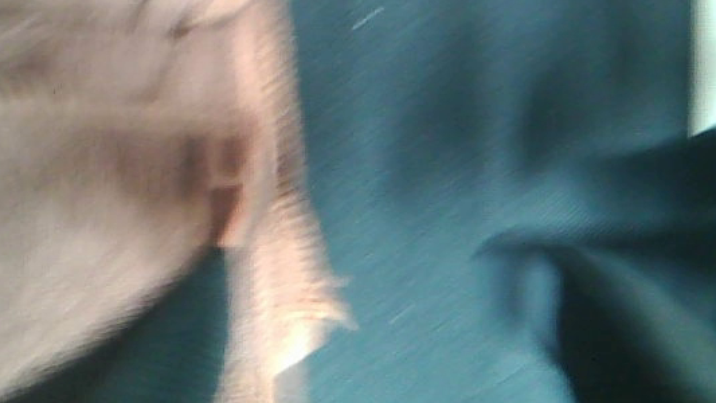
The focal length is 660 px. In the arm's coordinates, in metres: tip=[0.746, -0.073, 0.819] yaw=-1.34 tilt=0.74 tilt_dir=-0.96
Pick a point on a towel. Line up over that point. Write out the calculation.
Towel: at (86, 176)
Spot straight below the gripper: (197, 207)
Error right in the image ~ -0.027 m
Error up in the image ~ 0.012 m
Image right, in the arm's axes = (cos(yaw), sin(yaw)) = (cos(-1.34), sin(-1.34)) = (0.229, -0.973)
Image up, in the arm's axes = (-sin(yaw), cos(yaw)) = (0.973, 0.229)
Move = error right * image right + error up * image up = -0.027 * (0.229, -0.973) + 0.012 * (0.973, 0.229) = (0.005, 0.029) m
Goal = tip + move = (0.746, -0.073) + (0.005, 0.029) = (0.751, -0.044) m
Length of the move = sqrt(0.005**2 + 0.029**2) = 0.029 m
Lined up before the move (within 0.02 m)? 0.029 >= 0.02, so no
